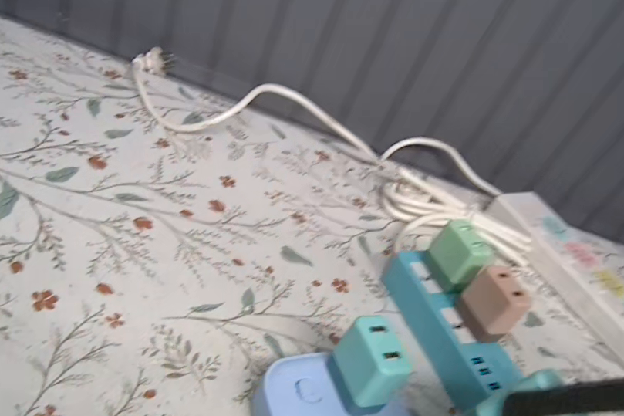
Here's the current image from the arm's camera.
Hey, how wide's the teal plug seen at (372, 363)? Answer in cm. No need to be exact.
Probably around 5 cm.
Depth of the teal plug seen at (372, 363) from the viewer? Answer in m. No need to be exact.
Around 0.30 m.
